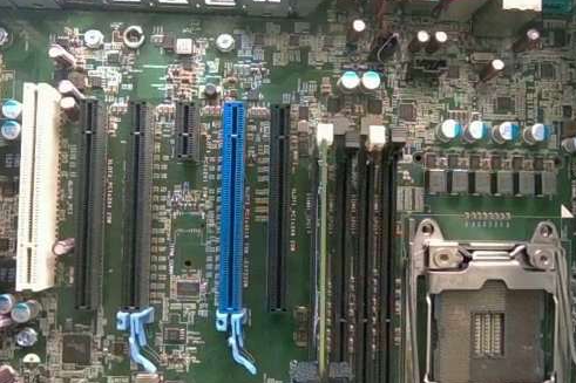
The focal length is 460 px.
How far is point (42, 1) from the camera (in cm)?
19.9
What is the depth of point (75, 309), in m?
0.202
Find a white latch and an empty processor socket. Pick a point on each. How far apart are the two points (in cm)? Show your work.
White latch: pixel (325, 132), depth ≈ 19.3 cm
Empty processor socket: pixel (487, 323), depth ≈ 20.9 cm
Offset across the image ≈ 11.2 cm
Depth offset = 20.9 - 19.3 = 1.6 cm
Straight-line distance = √(offset across the image² + depth offset²) = √(11.2² + 1.6²) = 11.3 cm
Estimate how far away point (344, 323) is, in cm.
20.5
